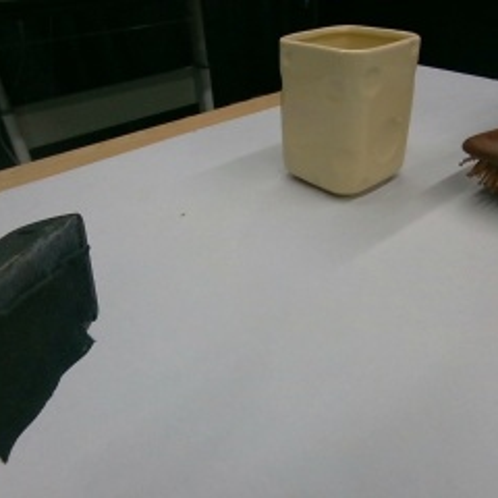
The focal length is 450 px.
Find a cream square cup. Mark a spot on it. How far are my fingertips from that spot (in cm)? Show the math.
Where the fingertips would meet: at (325, 274), depth: about 11.2 cm
Cream square cup: at (347, 63), depth: about 28.8 cm
Forward = object depth - fingertip depth = 28.8 - 11.2 = 17.6 cm
Right of the fingertips: about 3.1 cm
Down from the fingertips: about -12.6 cm
Total distance = sqrt(forward^2 + right^2 + down^2) = sqrt(17.6^2 + 3.1^2 + (-12.6)^2) = 21.9 cm
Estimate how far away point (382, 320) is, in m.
0.24
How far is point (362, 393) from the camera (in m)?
0.20
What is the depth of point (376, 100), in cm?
30.8
